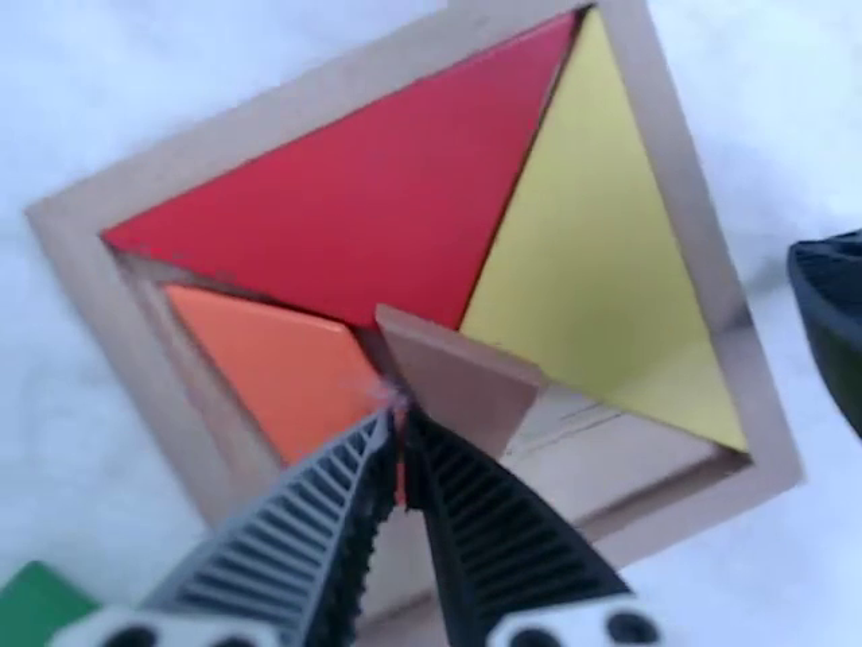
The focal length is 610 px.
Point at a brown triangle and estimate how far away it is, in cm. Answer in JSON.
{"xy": [458, 384], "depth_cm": 12.2}
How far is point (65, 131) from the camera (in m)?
0.12
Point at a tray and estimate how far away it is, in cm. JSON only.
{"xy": [69, 229], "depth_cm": 11.3}
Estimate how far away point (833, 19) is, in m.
0.12
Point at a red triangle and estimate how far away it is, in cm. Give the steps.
Location: (362, 202)
Endpoints: (338, 118), (436, 321)
Size in the image = sqrt((436 - 338)**2 + (321 - 118)**2) = 225 px
Actual size ~ 4.2 cm
Distance from the camera = focal length * actual size / size in the image = 610 * 4.2 / 225 = 11.4 cm
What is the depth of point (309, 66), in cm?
11.7
